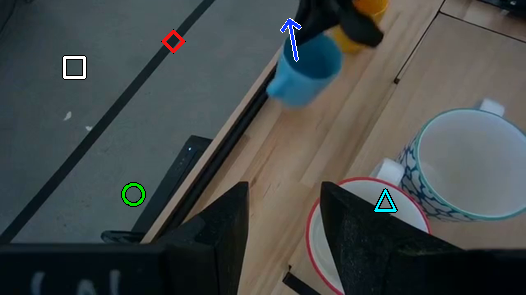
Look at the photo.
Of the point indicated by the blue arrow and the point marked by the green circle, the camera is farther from the point indicated by the blue arrow.
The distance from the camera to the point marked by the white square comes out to 5.7 ft.
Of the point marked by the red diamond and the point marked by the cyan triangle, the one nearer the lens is the point marked by the cyan triangle.
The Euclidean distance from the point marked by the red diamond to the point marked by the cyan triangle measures 6.0 ft.
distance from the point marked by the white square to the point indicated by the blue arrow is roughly 4.7 ft
